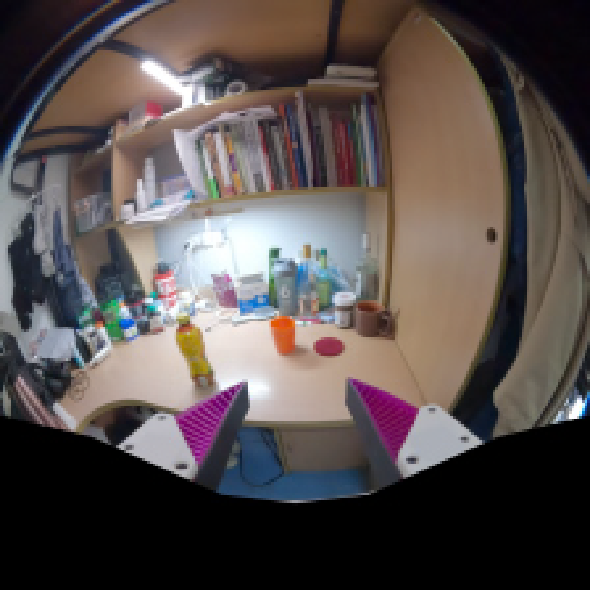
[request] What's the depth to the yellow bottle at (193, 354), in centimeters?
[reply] 50.8 cm.
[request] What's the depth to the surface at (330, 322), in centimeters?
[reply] 84.8 cm.
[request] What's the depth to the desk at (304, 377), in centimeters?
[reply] 58.4 cm.
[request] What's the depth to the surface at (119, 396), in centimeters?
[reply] 46.7 cm.
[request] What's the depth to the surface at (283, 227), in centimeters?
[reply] 105.0 cm.
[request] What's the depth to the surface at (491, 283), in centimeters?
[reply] 25.1 cm.
